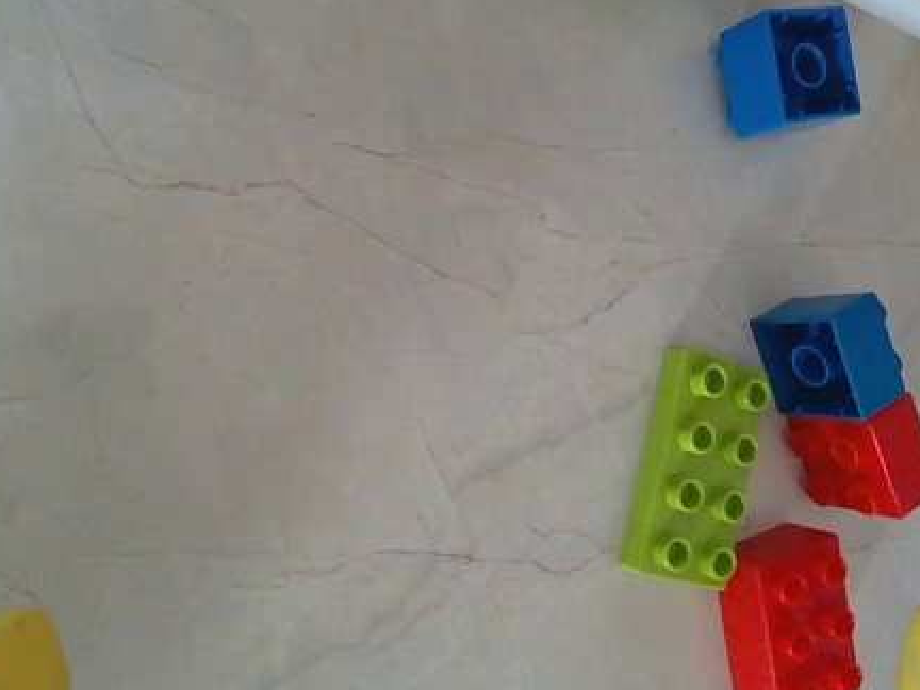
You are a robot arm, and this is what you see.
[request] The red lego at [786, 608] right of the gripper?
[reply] Yep
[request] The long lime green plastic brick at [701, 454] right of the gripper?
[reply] Yep
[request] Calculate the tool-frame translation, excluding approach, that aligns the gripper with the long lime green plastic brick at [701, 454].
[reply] Right: 6.2 cm, then down: 5.7 cm
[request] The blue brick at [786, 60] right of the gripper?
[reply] Yep
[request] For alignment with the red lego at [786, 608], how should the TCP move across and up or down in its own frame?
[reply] Right: 8.7 cm, then down: 9.8 cm
